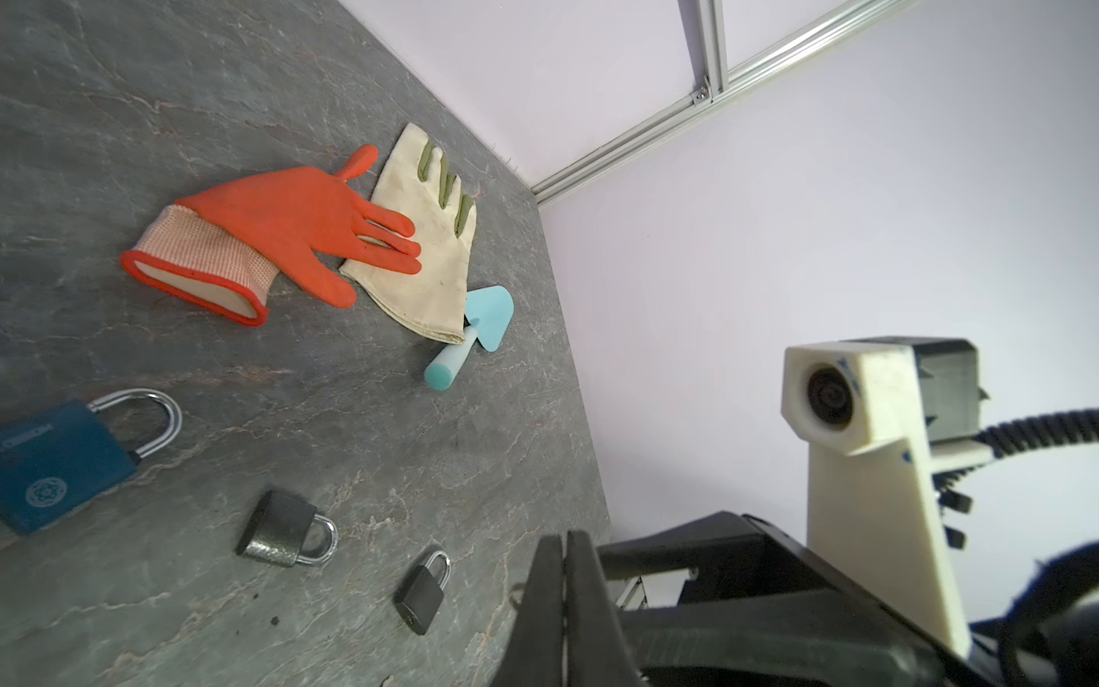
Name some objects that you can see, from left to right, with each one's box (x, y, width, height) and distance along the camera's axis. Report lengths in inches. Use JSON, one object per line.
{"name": "orange glove", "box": [175, 145, 246, 163], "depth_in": 10.1}
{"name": "dark gray padlock", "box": [236, 490, 102, 77], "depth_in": 8.4}
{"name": "cream fabric glove", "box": [339, 123, 137, 221], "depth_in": 16.8}
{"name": "dark gray padlock", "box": [394, 550, 57, 85], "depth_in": 10.9}
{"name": "light blue trowel", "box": [424, 286, 90, 105], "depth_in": 18.7}

